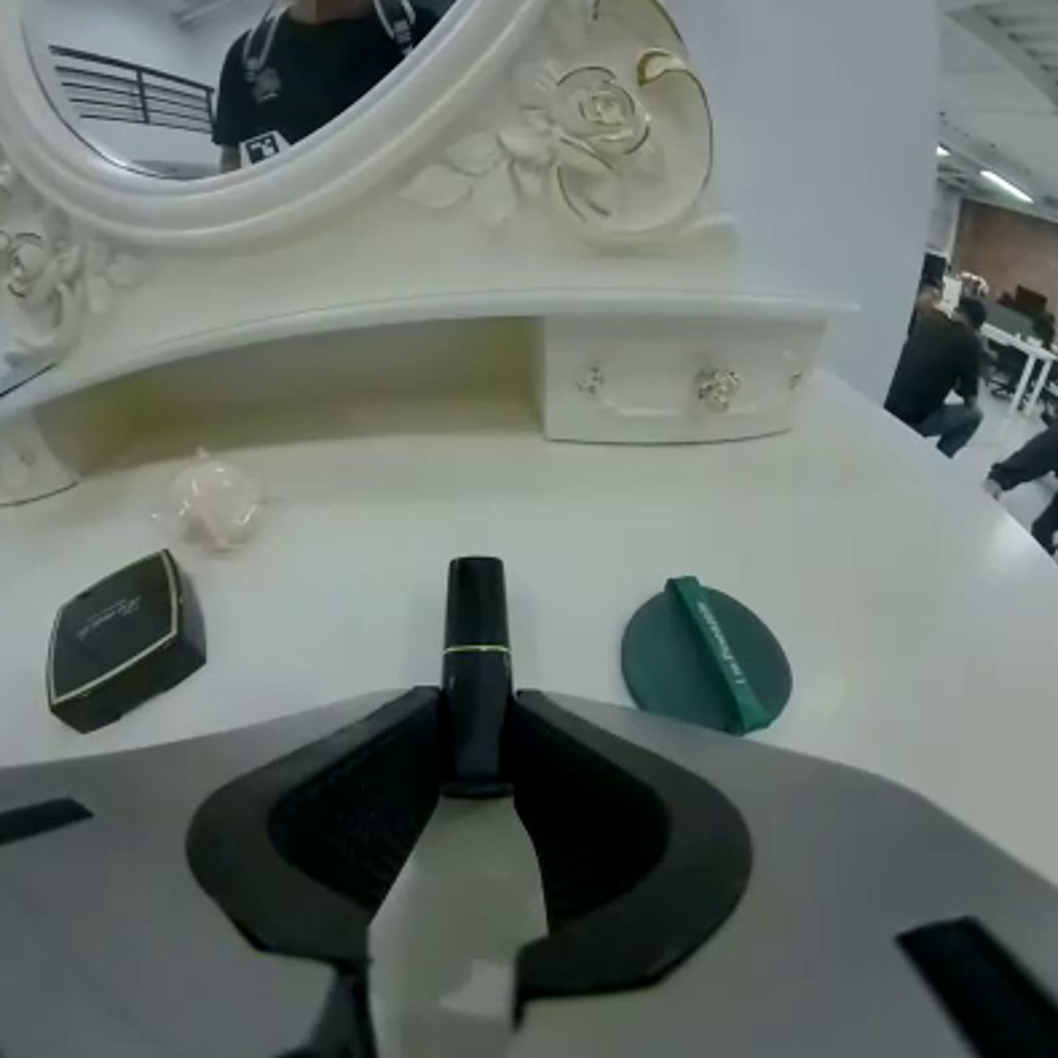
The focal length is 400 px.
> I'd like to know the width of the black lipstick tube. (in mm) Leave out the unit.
20
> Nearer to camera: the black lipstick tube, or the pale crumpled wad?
black lipstick tube
